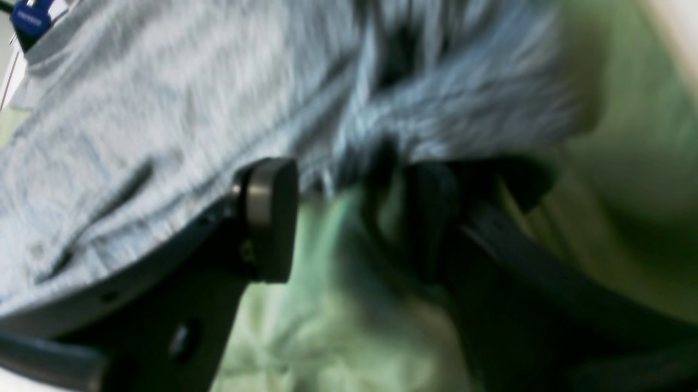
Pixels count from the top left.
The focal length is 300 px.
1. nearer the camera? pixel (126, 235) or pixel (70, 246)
pixel (126, 235)
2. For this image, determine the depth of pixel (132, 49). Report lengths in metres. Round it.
0.28
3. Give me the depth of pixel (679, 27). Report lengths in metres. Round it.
0.10
